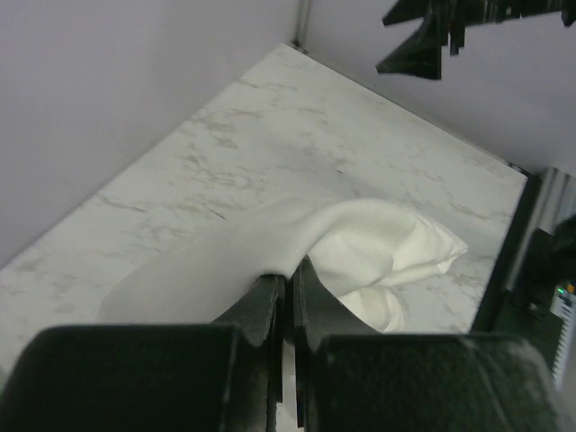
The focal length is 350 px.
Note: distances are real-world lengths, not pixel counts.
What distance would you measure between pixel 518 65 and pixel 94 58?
80.6 cm

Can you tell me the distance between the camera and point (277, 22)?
0.875 m

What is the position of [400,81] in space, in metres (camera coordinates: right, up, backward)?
(0.281, 0.354, -0.915)

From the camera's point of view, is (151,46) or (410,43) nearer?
(410,43)

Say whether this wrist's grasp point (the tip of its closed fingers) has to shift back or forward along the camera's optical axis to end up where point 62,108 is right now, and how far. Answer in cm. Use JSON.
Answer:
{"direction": "forward", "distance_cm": 36.3}

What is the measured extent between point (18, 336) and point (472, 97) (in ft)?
3.335

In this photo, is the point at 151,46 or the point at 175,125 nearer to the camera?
the point at 151,46

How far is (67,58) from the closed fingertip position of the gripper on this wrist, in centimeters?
50.9

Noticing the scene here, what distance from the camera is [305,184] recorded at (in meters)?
0.732

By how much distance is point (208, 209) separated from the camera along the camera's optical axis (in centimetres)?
67.5

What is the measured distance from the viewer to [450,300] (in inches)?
25.36

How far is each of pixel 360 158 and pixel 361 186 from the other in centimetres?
7.6

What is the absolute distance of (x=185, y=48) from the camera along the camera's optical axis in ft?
2.152

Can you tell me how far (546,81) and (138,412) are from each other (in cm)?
93.9

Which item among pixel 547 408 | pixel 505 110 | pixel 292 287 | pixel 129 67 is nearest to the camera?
pixel 547 408

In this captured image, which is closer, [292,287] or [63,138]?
[292,287]

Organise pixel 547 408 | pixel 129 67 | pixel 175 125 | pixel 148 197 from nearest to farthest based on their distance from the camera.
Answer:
pixel 547 408 → pixel 129 67 → pixel 148 197 → pixel 175 125

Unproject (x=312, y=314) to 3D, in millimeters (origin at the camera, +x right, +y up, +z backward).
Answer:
(5, -23, -85)

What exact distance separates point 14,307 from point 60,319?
74mm

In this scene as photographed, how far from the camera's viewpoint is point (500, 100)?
0.809 m

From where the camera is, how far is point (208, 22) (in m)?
0.671

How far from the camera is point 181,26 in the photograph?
2.030 feet

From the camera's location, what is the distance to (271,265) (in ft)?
0.439

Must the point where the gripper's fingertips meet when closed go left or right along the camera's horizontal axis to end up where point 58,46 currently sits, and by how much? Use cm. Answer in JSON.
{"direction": "left", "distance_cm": 30.8}

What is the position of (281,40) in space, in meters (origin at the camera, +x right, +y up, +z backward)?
(-0.032, 0.473, -0.936)

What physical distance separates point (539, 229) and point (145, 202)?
2.638ft

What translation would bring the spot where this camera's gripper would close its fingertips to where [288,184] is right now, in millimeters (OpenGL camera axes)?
(-8, 87, -577)
